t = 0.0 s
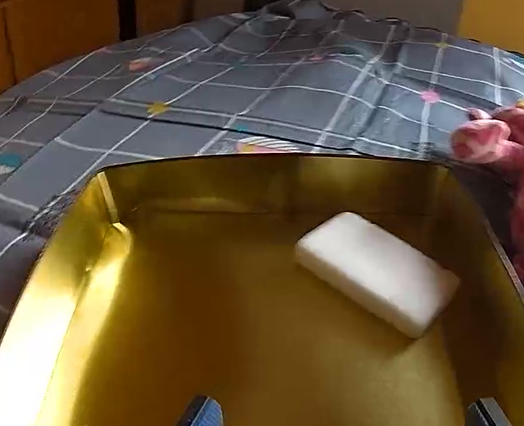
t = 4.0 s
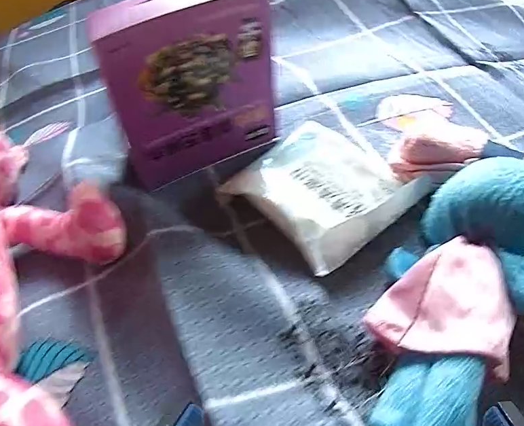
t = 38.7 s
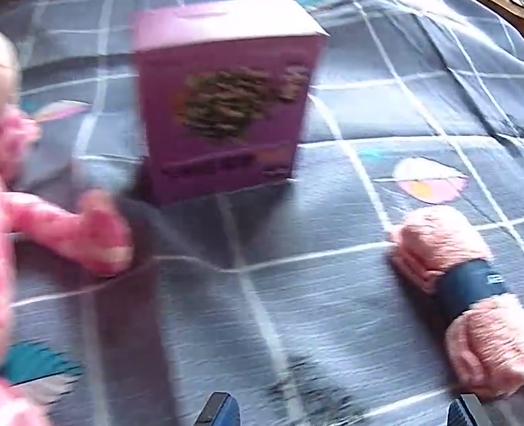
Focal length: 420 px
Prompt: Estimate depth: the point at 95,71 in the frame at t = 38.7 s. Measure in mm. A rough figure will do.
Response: About 436 mm

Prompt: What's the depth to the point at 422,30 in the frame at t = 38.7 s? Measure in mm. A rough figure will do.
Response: About 441 mm

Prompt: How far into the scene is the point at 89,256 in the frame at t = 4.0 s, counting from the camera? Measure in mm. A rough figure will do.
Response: About 228 mm

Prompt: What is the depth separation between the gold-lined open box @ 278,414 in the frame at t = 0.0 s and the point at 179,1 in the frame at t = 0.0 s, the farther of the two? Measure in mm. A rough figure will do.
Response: About 1031 mm

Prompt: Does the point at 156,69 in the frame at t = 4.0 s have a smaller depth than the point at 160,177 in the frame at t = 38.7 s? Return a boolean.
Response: True

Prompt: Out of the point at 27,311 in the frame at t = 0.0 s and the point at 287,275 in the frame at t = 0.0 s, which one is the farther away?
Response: The point at 287,275 in the frame at t = 0.0 s

